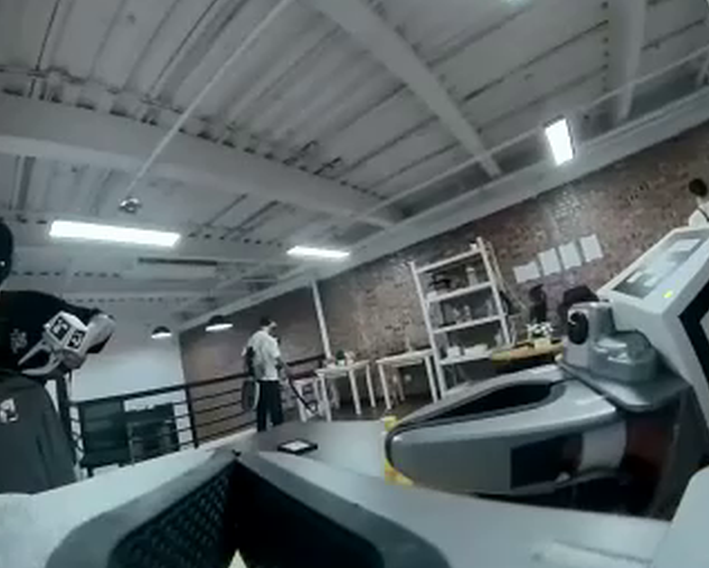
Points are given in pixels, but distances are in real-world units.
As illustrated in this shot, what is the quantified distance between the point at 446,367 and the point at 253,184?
384.9 cm

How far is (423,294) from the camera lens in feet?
17.142

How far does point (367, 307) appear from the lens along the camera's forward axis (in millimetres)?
5749

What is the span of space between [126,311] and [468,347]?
533.3 cm

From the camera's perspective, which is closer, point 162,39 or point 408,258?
point 162,39

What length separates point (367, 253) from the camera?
5768mm

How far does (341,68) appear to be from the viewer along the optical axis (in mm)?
2349

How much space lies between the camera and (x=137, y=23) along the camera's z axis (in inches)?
52.33

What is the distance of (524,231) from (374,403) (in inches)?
131.57

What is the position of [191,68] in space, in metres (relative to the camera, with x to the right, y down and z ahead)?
(-0.962, -1.452, 1.806)

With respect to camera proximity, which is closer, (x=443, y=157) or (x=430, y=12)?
(x=430, y=12)

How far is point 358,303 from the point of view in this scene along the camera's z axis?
5.801 metres

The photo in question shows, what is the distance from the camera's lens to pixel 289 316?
556.5cm

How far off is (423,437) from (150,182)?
11.439 feet

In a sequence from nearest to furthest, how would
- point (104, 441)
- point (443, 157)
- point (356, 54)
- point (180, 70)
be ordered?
point (180, 70), point (356, 54), point (104, 441), point (443, 157)

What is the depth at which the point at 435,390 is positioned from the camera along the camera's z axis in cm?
491.5

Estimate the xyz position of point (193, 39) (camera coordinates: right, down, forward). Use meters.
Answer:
(-0.850, -1.514, 1.610)

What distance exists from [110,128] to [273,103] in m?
1.284

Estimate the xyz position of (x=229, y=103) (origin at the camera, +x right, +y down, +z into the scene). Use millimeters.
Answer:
(-871, -1402, 2276)

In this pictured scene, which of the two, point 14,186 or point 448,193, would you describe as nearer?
point 14,186

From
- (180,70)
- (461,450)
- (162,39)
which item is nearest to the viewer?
(461,450)

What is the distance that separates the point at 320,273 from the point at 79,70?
4.801 meters

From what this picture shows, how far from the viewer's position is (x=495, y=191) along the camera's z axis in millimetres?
4857
